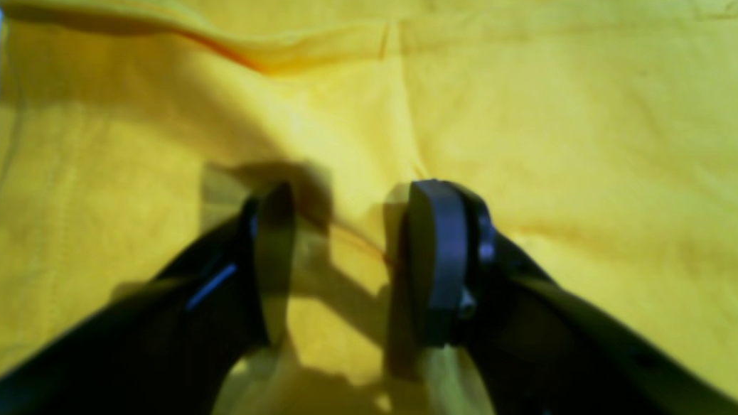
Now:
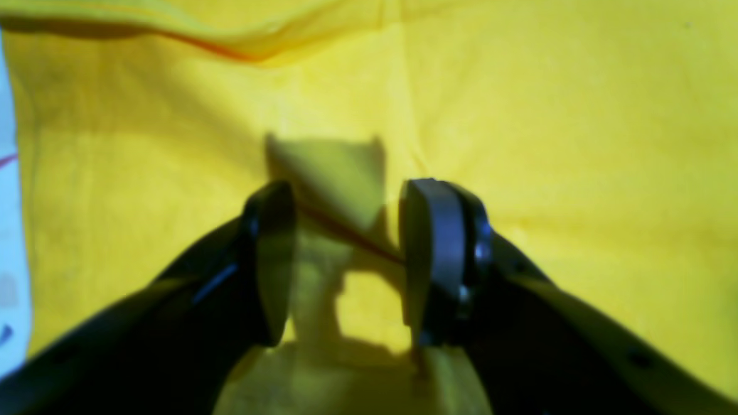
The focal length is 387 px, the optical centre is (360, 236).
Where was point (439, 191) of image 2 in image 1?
on the gripper
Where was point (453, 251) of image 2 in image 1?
moved
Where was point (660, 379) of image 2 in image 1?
on the gripper
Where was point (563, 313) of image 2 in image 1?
on the gripper
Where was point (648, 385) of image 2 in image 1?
on the gripper
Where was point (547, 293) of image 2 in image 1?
on the gripper
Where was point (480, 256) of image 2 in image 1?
on the gripper
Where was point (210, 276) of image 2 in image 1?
on the gripper
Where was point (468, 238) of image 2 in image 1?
on the gripper
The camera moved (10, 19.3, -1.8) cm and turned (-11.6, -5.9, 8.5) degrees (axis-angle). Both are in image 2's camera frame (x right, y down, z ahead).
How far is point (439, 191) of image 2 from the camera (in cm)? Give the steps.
Same point in image 1: it moves with the camera, so can't triangulate
Depth: about 9.3 cm
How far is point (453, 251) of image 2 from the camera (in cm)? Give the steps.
Same point in image 1: it moved, so can't triangulate
Depth: about 8.4 cm
